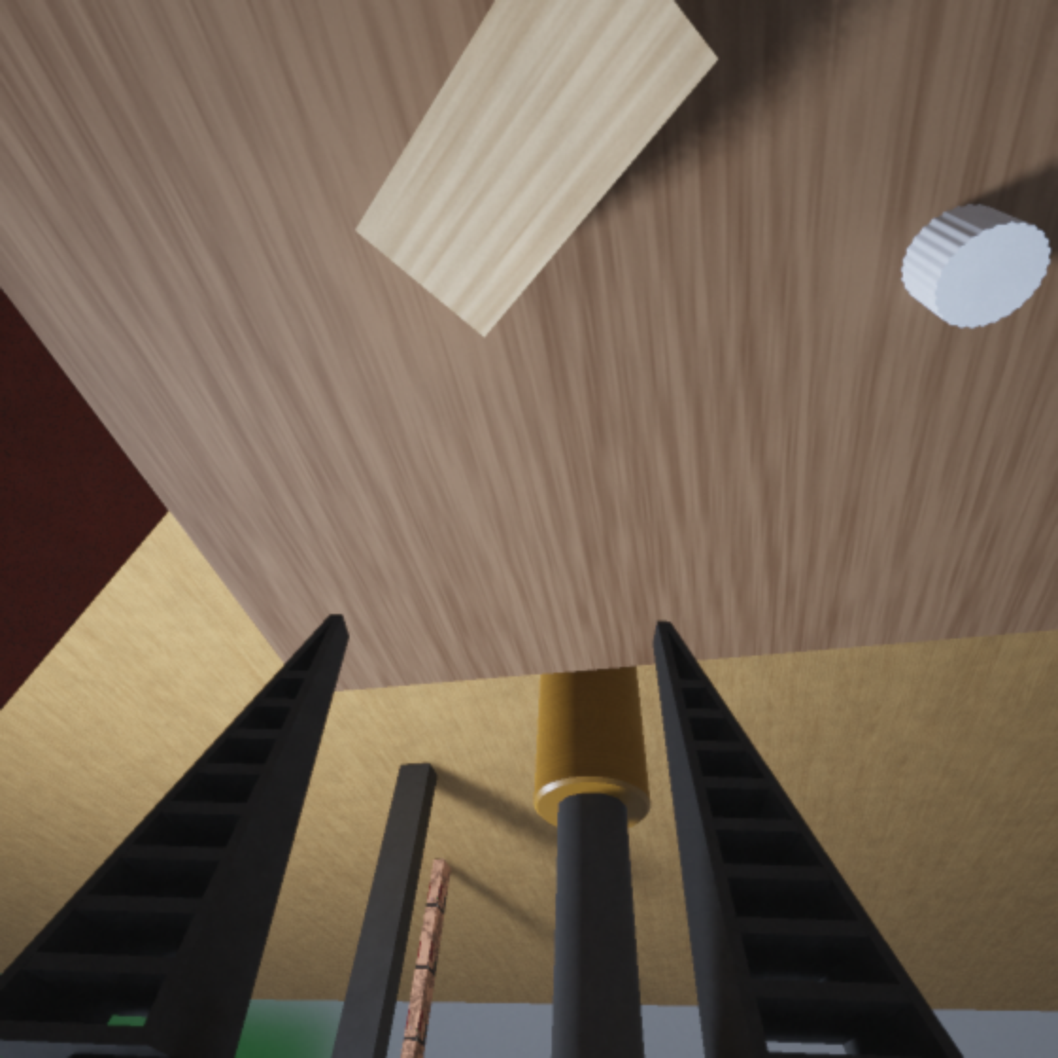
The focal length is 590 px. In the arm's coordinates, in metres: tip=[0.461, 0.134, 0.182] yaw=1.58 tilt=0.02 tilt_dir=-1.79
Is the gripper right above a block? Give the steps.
Block: pixel (529, 142)
Where the gripper would land: (533, 355)
Offset right in the image ≈ 0.004 m
Offset up in the image ≈ 0.082 m
Image right, in the arm's axes = (cos(yaw), sin(yaw)) = (cos(1.58), sin(1.58)) = (-0.009, 1.000)
Image up, in the arm's axes = (-sin(yaw), cos(yaw)) = (-1.000, -0.009)
Move = offset right × image right + offset up × image up = 0.004 × (-0.009, 1.000) + 0.082 × (-1.000, -0.009) = (-0.082, 0.003) m
Goal = tip + move = (0.461, 0.134) + (-0.082, 0.003) = (0.379, 0.137) m
Length of the move = √((-0.082)² + 0.003²) = 0.082 m
Lined up (within 0.02 m)? 0.082 ≥ 0.02, so no
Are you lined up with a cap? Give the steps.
Cap: pixel (975, 265)
Where the gripper would land: (533, 355)
Offset right in the image ≈ 0.145 m
Offset up in the image ≈ 0.044 m
Image right, in the arm's axes = (cos(yaw), sin(yaw)) = (cos(1.58), sin(1.58)) = (-0.009, 1.000)
Image up, in the arm's axes = (-sin(yaw), cos(yaw)) = (-1.000, -0.009)
Move = offset right × image right + offset up × image up = 0.145 × (-0.009, 1.000) + 0.044 × (-1.000, -0.009) = (-0.045, 0.145) m
Goal = tip + move = (0.461, 0.134) + (-0.045, 0.145) = (0.416, 0.279) m
Length of the move = √((-0.045)² + 0.145²) = 0.152 m
Lined up (within 0.02 m)? 0.152 ≥ 0.02, so no
